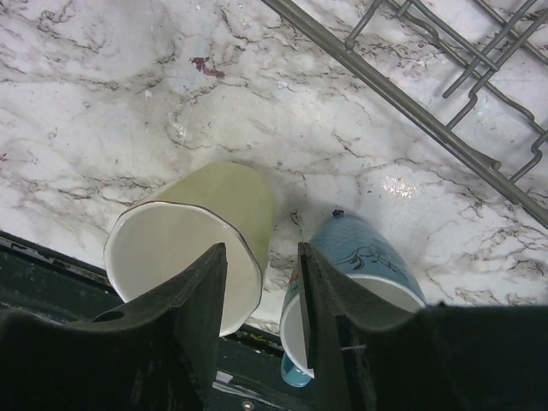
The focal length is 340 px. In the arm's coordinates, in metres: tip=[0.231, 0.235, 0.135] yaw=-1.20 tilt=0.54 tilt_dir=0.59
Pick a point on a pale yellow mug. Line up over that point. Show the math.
Pale yellow mug: pixel (223, 203)
Going straight down, the gripper lands at: (289, 179)
Gap right in the picture ~ -0.023 m
Gap up in the picture ~ 0.014 m (measured in the arm's xy plane; from this camera angle, the point appears below the landing spot)
Picture right, in the arm's axes = (cos(yaw), sin(yaw)) = (cos(-1.20), sin(-1.20)) = (0.362, -0.932)
Picture up, in the arm's axes = (-sin(yaw), cos(yaw)) = (0.932, 0.362)
Move = gap right * picture right + gap up * picture up = -0.023 * (0.362, -0.932) + 0.014 * (0.932, 0.362) = (0.005, 0.027) m
New position = tip + move = (0.231, 0.235) + (0.005, 0.027) = (0.236, 0.262) m
Distance to move = sqrt(0.005**2 + 0.027**2) = 0.027 m
Lined up to begin with (within 0.02 m)? 0.027 >= 0.02, so no
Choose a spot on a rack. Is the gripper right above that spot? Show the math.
Rack: pixel (478, 66)
Going straight down, the gripper lands at: (289, 179)
Gap right in the picture ~ 0.122 m
Gap up in the picture ~ 0.080 m
Picture right, in the arm's axes = (cos(yaw), sin(yaw)) = (cos(-1.20), sin(-1.20)) = (0.362, -0.932)
Picture up, in the arm's axes = (-sin(yaw), cos(yaw)) = (0.932, 0.362)
Move = gap right * picture right + gap up * picture up = 0.122 * (0.362, -0.932) + 0.080 * (0.932, 0.362) = (0.119, -0.085) m
New position = tip + move = (0.231, 0.235) + (0.119, -0.085) = (0.350, 0.150) m
Distance to move = sqrt(0.119**2 + (-0.085)**2) = 0.146 m
Lined up (within 0.02 m)? 0.146 >= 0.02, so no
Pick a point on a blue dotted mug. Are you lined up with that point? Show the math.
Blue dotted mug: pixel (358, 252)
Going straight down, the gripper lands at: (289, 179)
Gap right in the picture ~ 0.047 m
Gap up in the picture ~ -0.018 m
Picture right, in the arm's axes = (cos(yaw), sin(yaw)) = (cos(-1.20), sin(-1.20)) = (0.362, -0.932)
Picture up, in the arm's axes = (-sin(yaw), cos(yaw)) = (0.932, 0.362)
Move = gap right * picture right + gap up * picture up = 0.047 * (0.362, -0.932) + (-0.018) * (0.932, 0.362) = (0.000, -0.050) m
New position = tip + move = (0.231, 0.235) + (0.000, -0.050) = (0.231, 0.185) m
Distance to move = sqrt(0.000**2 + (-0.050)**2) = 0.050 m
Lined up (within 0.02 m)? 0.050 >= 0.02, so no
